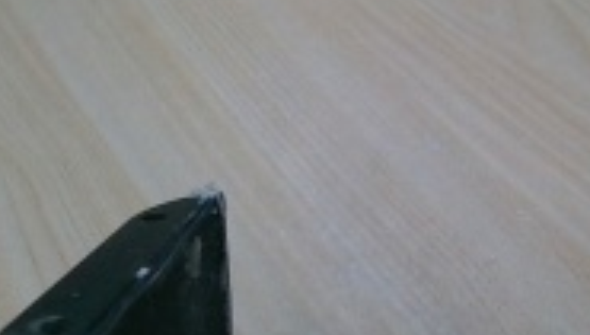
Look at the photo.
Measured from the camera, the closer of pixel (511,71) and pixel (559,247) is pixel (559,247).
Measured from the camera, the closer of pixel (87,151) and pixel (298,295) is pixel (298,295).
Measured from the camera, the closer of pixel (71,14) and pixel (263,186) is pixel (263,186).
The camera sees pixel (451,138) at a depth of 0.19 meters.
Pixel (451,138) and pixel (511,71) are 0.04 meters apart.
